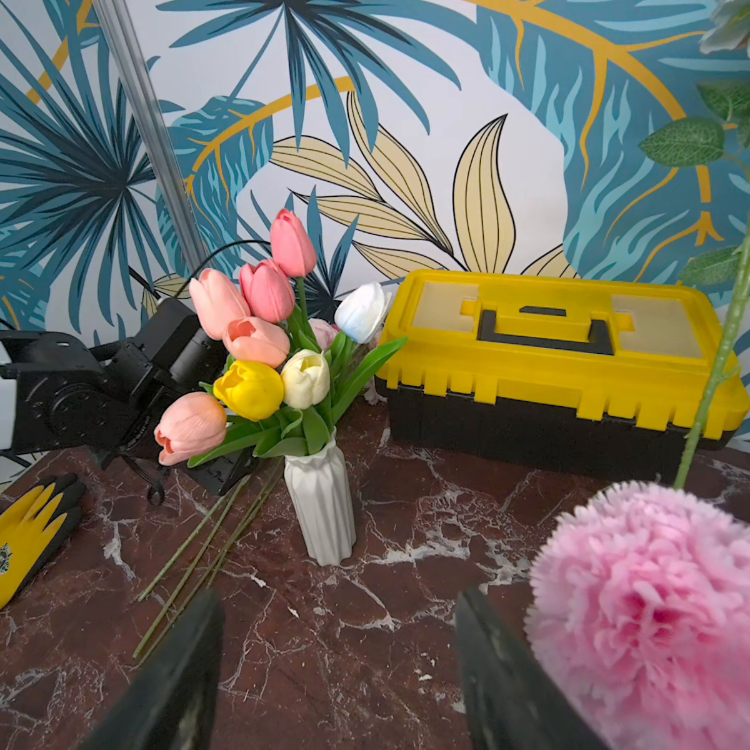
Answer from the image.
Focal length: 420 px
The forward distance from the fingertips along the gripper's axis to the pink bloom at pixel (257, 342) is nineteen centimetres.
The frilly pink carnation sits ten centimetres from the gripper's fingertips.
For the fingertips to be even with the white vase, the arm must advance twenty-four centimetres.
